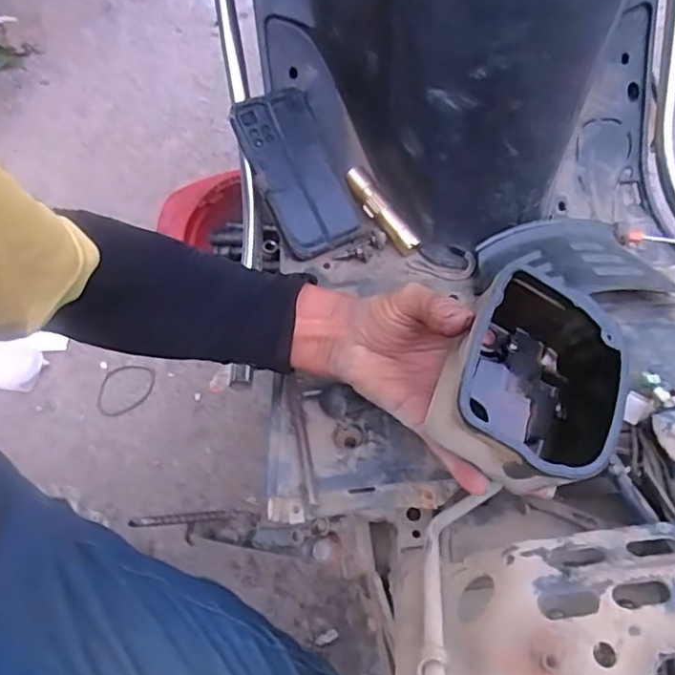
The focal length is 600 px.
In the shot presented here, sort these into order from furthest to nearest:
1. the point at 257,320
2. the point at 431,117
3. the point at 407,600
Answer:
1. the point at 431,117
2. the point at 257,320
3. the point at 407,600

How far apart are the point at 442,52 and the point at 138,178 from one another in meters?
0.749

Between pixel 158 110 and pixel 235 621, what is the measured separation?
96.4 centimetres

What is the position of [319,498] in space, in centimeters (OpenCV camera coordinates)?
(-1.3, 11.5, 43.6)

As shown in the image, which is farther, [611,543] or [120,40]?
[120,40]

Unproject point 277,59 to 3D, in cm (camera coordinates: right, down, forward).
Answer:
(-5.9, -27.6, 59.3)

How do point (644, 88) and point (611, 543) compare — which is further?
point (644, 88)

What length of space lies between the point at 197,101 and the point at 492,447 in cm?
103.6

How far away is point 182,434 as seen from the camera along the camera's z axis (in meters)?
0.827

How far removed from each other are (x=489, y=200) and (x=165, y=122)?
791 millimetres

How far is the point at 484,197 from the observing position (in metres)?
0.561

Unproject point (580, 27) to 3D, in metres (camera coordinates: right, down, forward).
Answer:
(0.192, -0.247, 0.469)

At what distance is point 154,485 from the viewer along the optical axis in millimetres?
801

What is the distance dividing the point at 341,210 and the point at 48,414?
53.9 cm

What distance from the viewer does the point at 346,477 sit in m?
0.448

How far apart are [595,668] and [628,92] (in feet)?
1.885

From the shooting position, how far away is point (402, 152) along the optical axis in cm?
56.9

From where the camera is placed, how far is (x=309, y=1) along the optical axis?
0.560 metres

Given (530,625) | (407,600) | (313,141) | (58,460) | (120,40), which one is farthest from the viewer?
(120,40)

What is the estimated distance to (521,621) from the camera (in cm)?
32.0

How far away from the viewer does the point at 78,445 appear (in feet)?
2.719

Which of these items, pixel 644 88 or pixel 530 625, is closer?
pixel 530 625

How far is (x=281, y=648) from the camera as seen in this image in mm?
517
